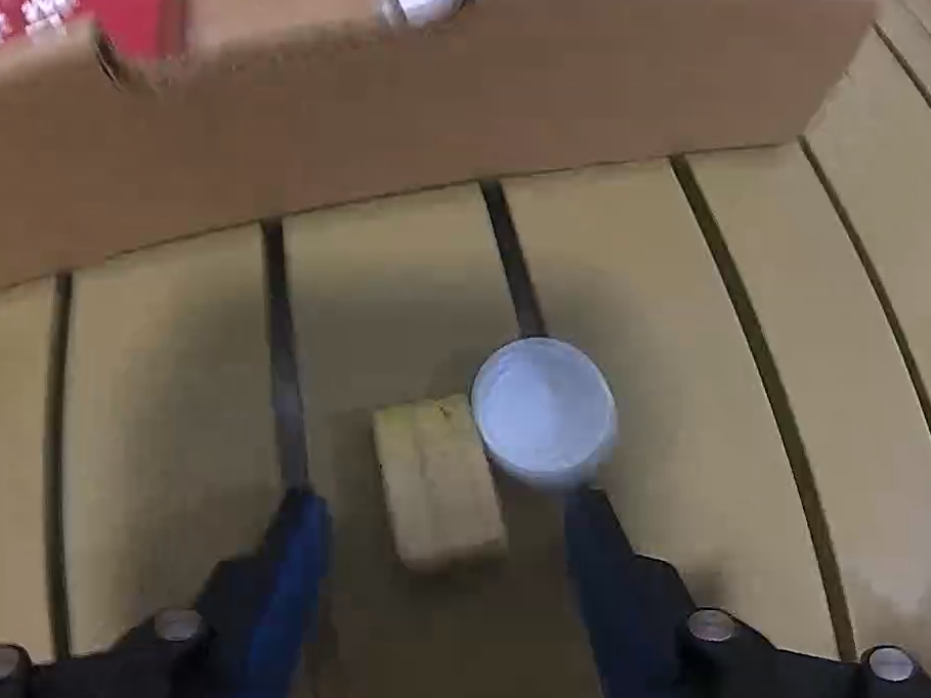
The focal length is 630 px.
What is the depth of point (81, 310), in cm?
14.0
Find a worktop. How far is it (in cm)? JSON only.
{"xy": [809, 349], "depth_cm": 15.1}
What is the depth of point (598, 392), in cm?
13.0
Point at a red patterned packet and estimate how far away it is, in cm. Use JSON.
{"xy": [41, 1], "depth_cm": 14.4}
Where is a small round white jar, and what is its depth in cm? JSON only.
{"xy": [543, 416], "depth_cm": 12.8}
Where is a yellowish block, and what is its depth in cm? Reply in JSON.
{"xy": [440, 492], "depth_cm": 11.9}
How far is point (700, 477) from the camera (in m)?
0.133
